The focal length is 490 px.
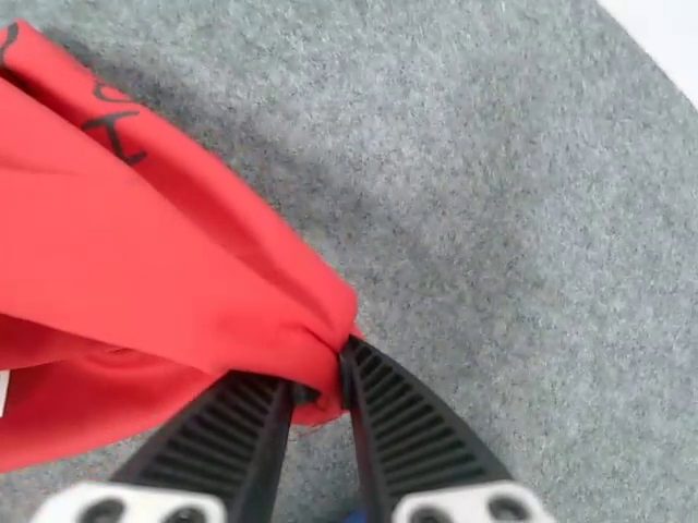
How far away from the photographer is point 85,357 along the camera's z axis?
6.91 inches

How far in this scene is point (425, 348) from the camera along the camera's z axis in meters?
0.246

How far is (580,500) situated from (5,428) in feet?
0.943

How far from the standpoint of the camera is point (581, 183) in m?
0.274

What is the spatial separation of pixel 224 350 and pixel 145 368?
0.073 metres

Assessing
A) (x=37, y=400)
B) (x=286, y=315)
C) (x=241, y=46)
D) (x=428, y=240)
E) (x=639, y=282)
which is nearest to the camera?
(x=286, y=315)

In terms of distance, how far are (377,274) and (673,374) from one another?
20.9cm

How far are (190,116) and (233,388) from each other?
13.6 cm

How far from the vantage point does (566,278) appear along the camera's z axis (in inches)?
10.78

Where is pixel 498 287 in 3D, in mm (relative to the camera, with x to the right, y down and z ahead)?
(73, 13, 259)

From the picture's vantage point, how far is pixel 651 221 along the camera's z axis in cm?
29.3

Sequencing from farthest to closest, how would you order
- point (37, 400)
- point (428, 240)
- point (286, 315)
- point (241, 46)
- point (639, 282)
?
1. point (639, 282)
2. point (428, 240)
3. point (241, 46)
4. point (37, 400)
5. point (286, 315)

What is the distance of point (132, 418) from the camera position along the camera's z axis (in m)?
0.174

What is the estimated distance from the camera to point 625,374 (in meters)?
0.292

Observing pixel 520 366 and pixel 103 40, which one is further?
pixel 520 366

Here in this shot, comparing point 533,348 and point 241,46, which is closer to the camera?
point 241,46

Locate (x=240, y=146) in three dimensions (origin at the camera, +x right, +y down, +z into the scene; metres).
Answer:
(-0.051, -0.050, 0.211)

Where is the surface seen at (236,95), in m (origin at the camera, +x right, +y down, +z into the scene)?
(-0.053, -0.071, 0.210)

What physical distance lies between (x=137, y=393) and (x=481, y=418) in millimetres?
170

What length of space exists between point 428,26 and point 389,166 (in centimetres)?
7.0

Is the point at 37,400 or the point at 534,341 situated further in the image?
the point at 534,341

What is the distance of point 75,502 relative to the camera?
0.070m

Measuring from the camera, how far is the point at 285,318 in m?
0.128
